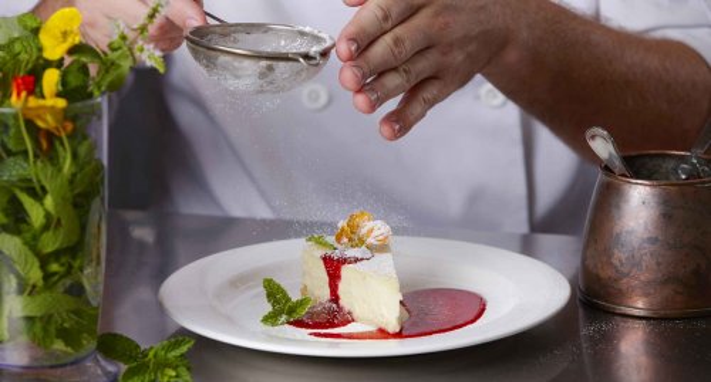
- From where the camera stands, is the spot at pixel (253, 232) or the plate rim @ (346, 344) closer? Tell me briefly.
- Going with the plate rim @ (346, 344).
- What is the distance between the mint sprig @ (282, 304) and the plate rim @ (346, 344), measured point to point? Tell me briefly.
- ~0.09 m
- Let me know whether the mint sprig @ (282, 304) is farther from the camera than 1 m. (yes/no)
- yes
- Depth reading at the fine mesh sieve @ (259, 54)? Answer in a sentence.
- Its depth is about 1.35 m.
